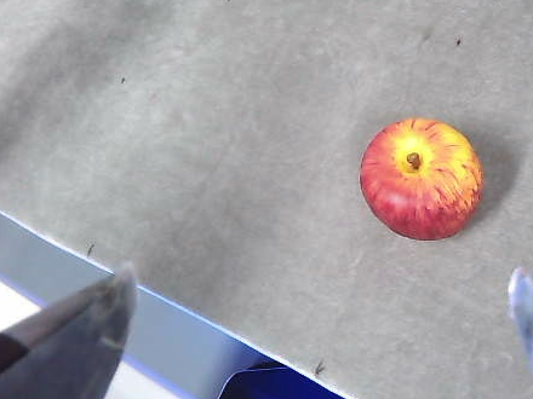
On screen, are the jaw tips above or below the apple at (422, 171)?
Below.
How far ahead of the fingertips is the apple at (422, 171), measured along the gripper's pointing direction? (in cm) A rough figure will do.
Around 17 cm.
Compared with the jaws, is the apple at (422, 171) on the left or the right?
Right.
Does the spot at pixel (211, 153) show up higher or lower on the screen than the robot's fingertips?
Higher.
